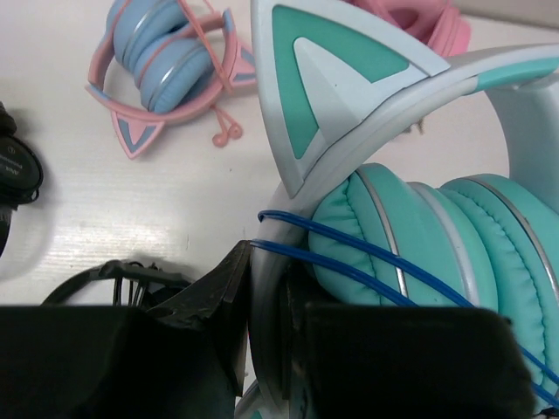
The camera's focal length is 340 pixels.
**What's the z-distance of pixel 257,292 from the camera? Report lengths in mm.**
105 millimetres

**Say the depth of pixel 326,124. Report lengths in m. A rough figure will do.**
0.09 metres

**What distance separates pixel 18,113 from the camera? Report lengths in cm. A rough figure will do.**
35 centimetres

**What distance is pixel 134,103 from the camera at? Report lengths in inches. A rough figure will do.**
14 inches

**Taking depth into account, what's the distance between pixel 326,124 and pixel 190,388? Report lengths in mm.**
67 millimetres

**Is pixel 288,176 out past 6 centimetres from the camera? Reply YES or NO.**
YES

